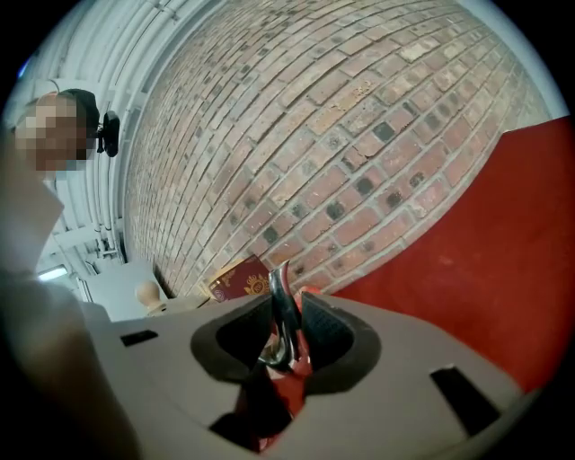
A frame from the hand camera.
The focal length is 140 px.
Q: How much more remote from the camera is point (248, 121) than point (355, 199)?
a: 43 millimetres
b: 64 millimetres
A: a
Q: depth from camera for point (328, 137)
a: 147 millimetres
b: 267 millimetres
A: b
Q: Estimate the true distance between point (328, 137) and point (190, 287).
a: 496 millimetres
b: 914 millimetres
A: b
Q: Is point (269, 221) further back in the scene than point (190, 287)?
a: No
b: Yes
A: a
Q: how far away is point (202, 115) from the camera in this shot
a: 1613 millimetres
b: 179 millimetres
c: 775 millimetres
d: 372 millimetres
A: d
